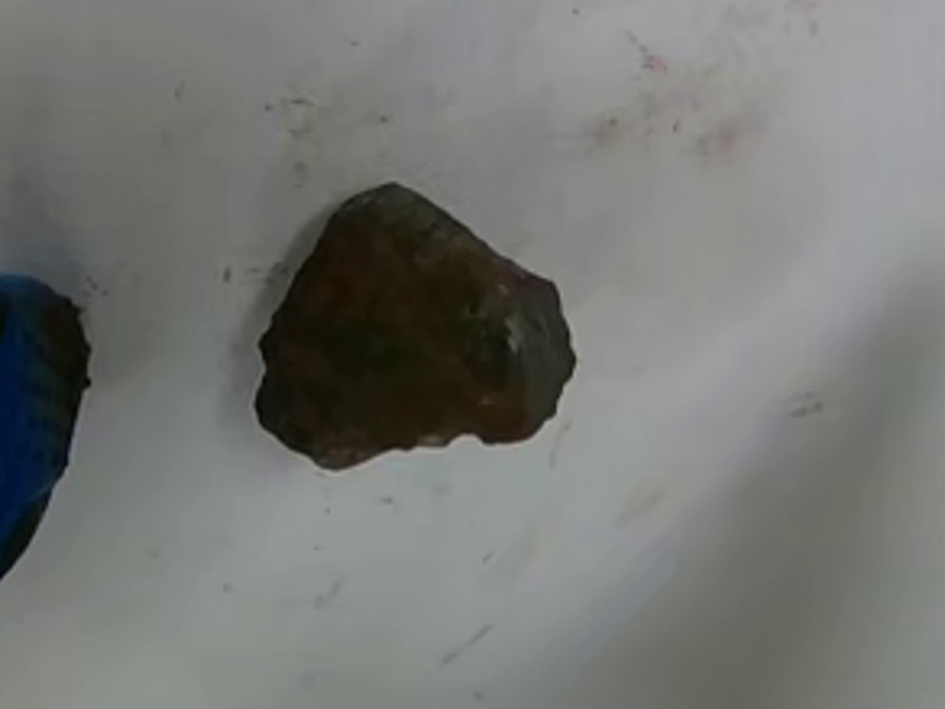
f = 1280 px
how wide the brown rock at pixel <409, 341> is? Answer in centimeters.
Roughly 2.6 cm.
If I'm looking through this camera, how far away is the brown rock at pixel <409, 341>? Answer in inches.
4.2 in from the camera.
